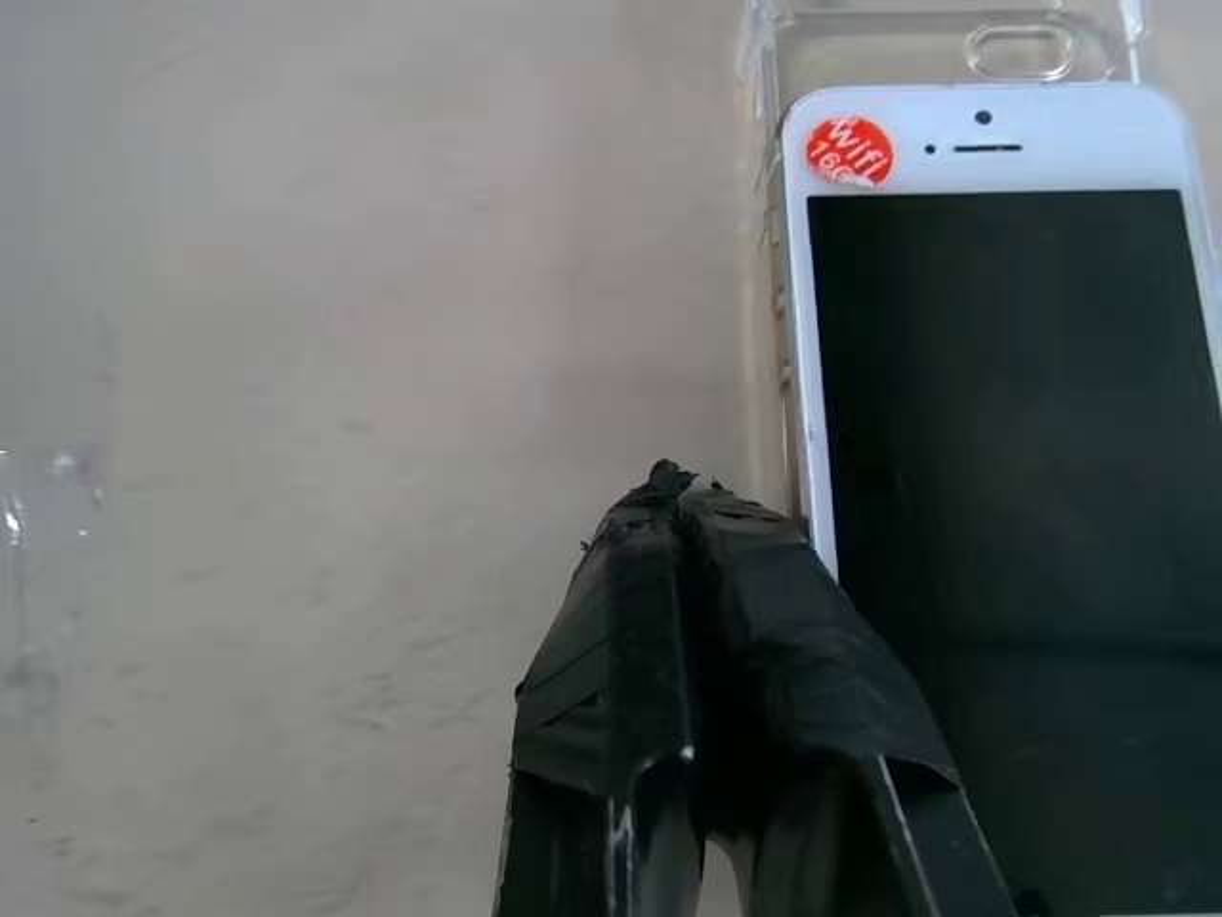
Question: The red round sticker at (852,153): how wide?
Answer: Roughly 12 mm

Question: Range to the red round sticker at (852,153)?
Answer: Roughly 104 mm

